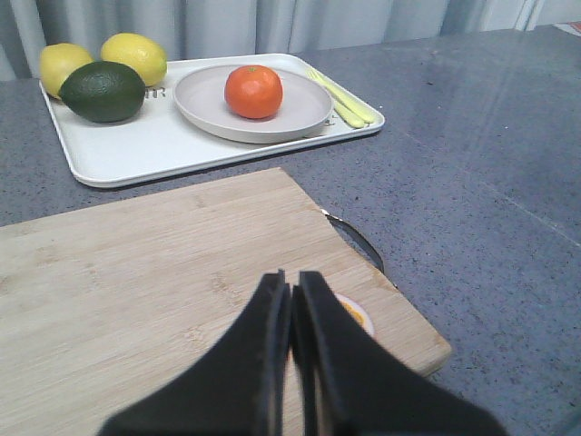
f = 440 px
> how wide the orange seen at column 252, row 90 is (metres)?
0.069 metres.
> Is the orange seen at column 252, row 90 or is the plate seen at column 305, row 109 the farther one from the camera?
The plate.
